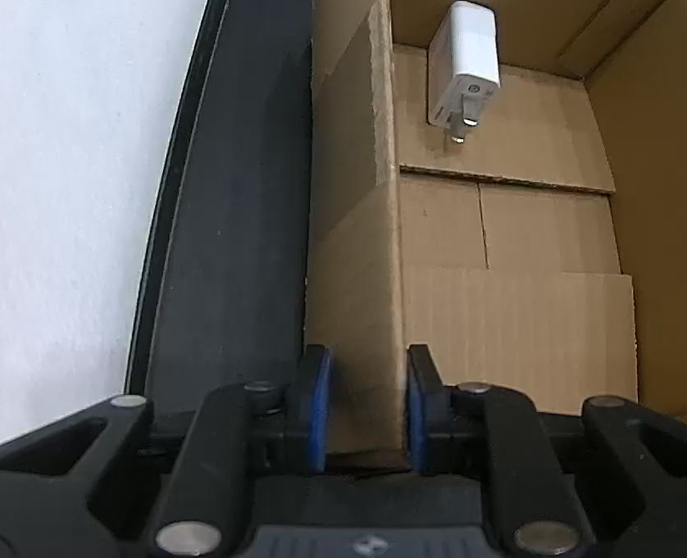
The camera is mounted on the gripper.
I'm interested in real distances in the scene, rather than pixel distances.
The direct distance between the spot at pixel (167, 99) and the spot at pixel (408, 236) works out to 12.0 centimeters.
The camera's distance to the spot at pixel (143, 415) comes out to 9.0 centimeters.
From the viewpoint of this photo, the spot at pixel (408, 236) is 24.9 centimeters away.
